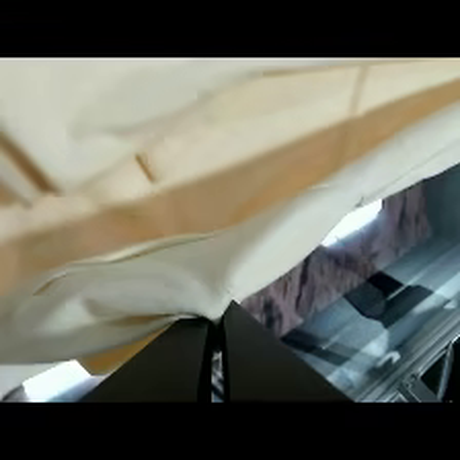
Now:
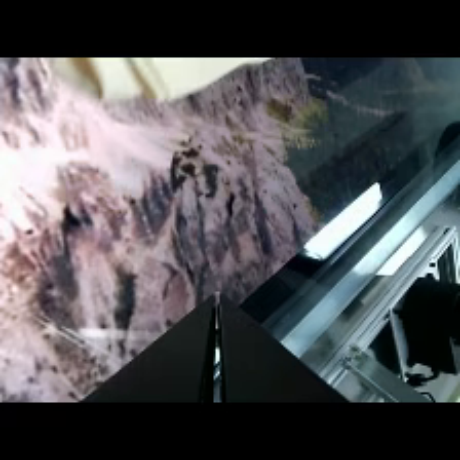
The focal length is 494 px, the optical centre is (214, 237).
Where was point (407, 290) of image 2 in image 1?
out of view
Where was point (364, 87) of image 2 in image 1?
out of view
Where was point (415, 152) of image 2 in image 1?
out of view
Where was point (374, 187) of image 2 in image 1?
out of view
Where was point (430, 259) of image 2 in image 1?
out of view
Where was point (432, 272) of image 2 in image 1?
out of view
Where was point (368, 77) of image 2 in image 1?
out of view
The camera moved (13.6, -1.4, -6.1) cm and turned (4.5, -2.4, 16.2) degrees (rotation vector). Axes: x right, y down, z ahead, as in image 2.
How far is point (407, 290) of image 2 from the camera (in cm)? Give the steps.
Same point in image 1: out of view, so can't triangulate
Depth ≈ 76.5 cm
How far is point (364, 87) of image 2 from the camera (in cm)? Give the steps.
Same point in image 1: out of view, so can't triangulate
Depth ≈ 69.7 cm
